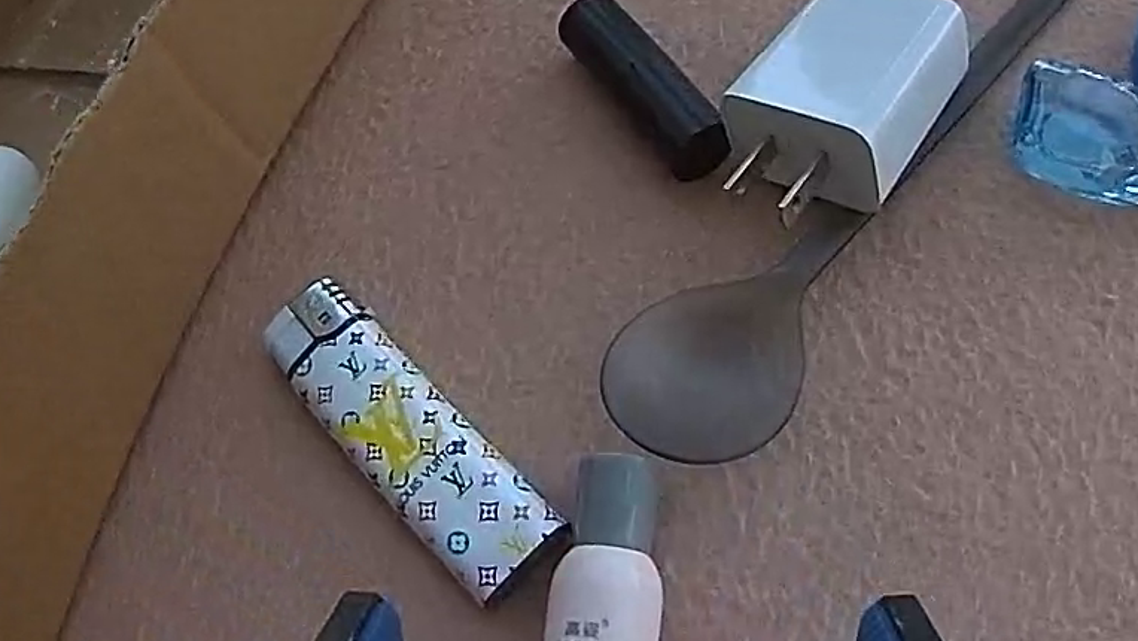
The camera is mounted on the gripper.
If the centre marker had to be moved to sit on the white charger, should the marker go left or right? right
If the robot clears objects from right to left in the image, which does it pick first, the small blue bottle seen at (1092, 125) or the patterned lighter? the small blue bottle
Would someone who claims the white charger lies right of the image centre be mistaken? no
Stitching this image onto the left end of a panorama, would the cardboard box seen at (206, 142) sit nearer the stitch line than the far edge? no
In the camera image, which way does the gripper travel when it goes straight from the black cylinder seen at (636, 69) over to the patterned lighter: left or right? left
Turned upside down by a half turn, would the image show the cardboard box seen at (206, 142) in its right half? yes
